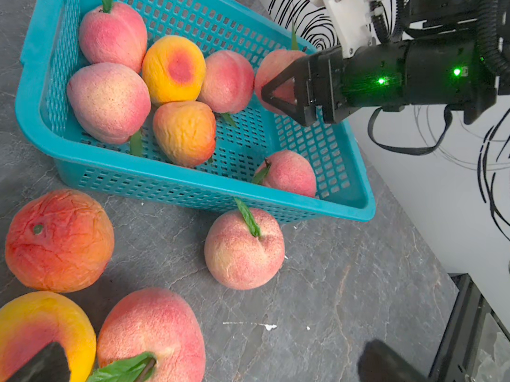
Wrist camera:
Input: If a marble started at the pink leafed peach and rolled straight toward the left edge of the photo, would it cross the photo's centre line?
Output: No
Input: Placing a thin print of this photo face down on a lightbox and looking down through the paper, which side would the red blush appear on: left or right?
Output: Right
Input: To close the horizontal gap between the pink leafed peach and the gripper by moving only the gripper, should it be shifted left or right?
Output: Left
